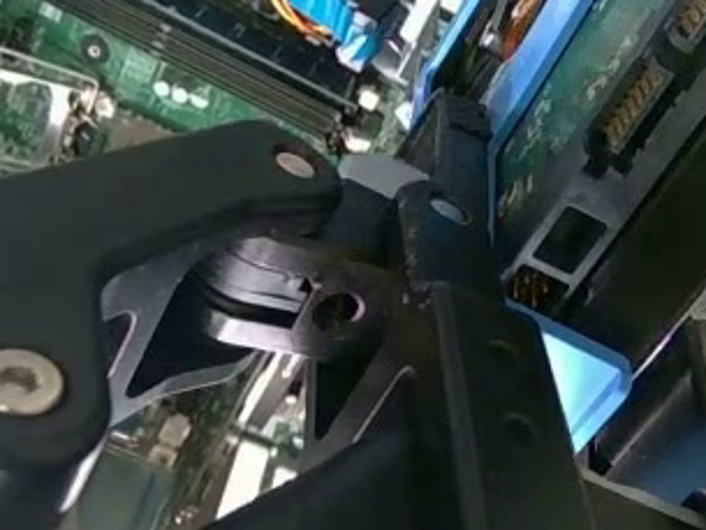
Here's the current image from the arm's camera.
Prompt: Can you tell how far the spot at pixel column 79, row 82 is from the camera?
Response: 0.391 meters

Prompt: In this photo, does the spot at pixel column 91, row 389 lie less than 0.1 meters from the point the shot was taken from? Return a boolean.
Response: true

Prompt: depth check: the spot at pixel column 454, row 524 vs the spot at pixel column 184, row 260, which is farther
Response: the spot at pixel column 184, row 260

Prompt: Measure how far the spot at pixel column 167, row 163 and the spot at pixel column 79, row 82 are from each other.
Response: 0.312 meters

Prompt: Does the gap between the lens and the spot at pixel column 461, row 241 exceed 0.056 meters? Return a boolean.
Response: true

